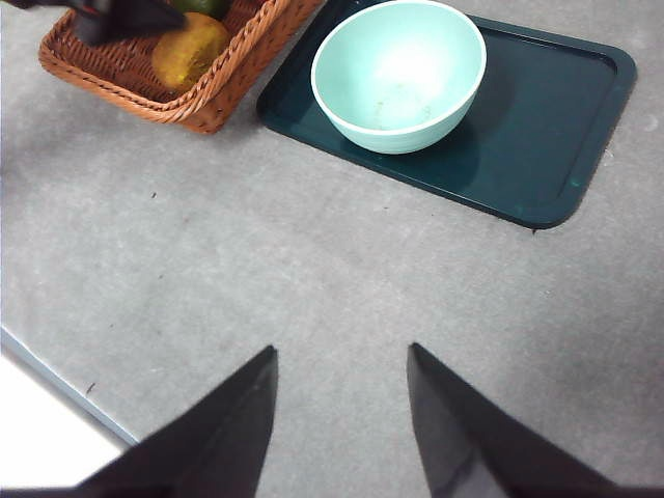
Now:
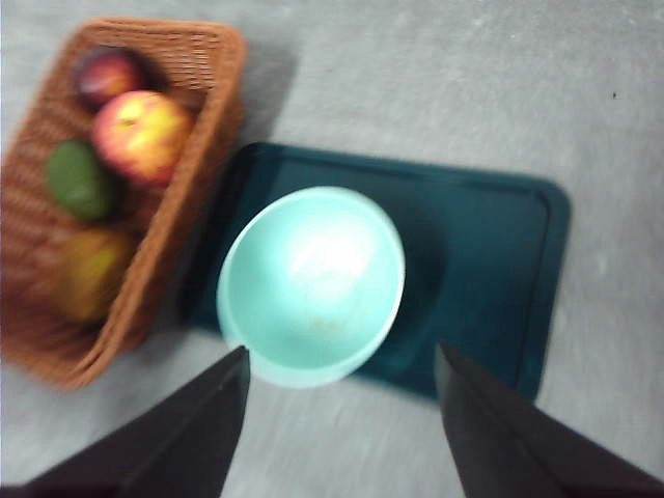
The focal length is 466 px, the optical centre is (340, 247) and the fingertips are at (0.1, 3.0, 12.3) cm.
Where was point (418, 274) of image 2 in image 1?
[485, 106]
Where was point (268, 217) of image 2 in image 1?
[365, 17]
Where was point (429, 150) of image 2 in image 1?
[514, 18]
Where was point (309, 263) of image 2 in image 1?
[389, 72]
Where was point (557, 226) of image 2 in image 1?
[620, 85]
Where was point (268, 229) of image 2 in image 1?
[361, 32]
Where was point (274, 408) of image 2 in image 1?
[328, 194]
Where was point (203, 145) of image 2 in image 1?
out of view
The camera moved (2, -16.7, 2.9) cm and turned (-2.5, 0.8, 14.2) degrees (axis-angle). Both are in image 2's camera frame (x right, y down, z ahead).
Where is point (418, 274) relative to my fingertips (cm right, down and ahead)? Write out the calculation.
Same point in image 1: (485, 106)
Lens distortion: small
Corrected for the turn = (485, 106) rotated by (2.5, -0.8, -14.2) degrees = (438, 53)
Parallax in y = 53 - 274 = -221 px
Pixels from centre = 53 - 247 = -194 px
Depth = (focal length * move down - pixels from centre * move ahead) / parallax = (466 * (-16.7) - (-194) * 2.9) / (-221) = (-7782.2 - (-562.6)) / (-221) = -7219.6 / (-221) = 32.7 cm
Right of the camera = (x - centre x) * depth / focal length = (418 - 340) * 32.7 / 466 = 5.5 cm
Down from the camera = (y - centre y) * depth / focal length = (274 - 247) * 32.7 / 466 = 1.9 cm
Offset = (right, down, depth) - fingertips = (5.5, 1.9, 32.7) - (0.1, 3.0, 12.3) = (5.4, -1.1, 20.4) cm
Is that point where the fingertips would close? no
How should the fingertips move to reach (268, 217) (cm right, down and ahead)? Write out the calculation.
Same point in image 1: (365, 17)
Lens distortion: small
Corrected for the turn = (365, 17) rotated by (2.5, -0.8, -14.2) degrees = (298, -7)
Parallax in y = -7 - 217 = -224 px
Pixels from centre = -7 - 247 = -254 px
Depth = (focal length * move down - pixels from centre * move ahead) / parallax = (466 * (-16.7) - (-254) * 2.9) / (-224) = (-7782.2 - (-736.6)) / (-224) = -7045.6 / (-224) = 31.5 cm
Right of the camera = (x - centre x) * depth / focal length = (268 - 340) * 31.5 / 466 = -4.9 cm
Down from the camera = (y - centre y) * depth / focal length = (217 - 247) * 31.5 / 466 = -2.0 cm
Offset = (right, down, depth) - fingertips = (-4.9, -2.0, 31.5) - (0.1, 3.0, 12.3) = (-5.0, -5.0, 19.2) cm
Is that point where the fingertips would close? no
